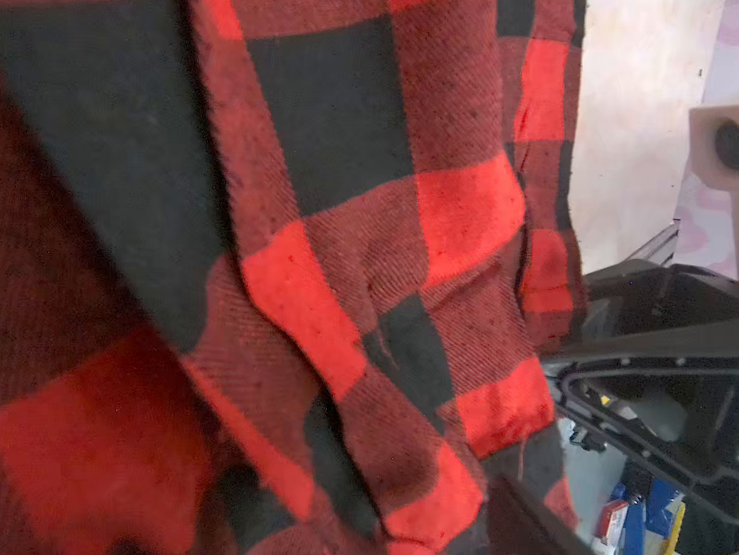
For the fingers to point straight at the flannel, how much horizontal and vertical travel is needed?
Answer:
0.4 inches to the left and 2.2 inches up in the gripper's own frame.
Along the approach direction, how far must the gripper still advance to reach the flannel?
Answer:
0.6 inches.
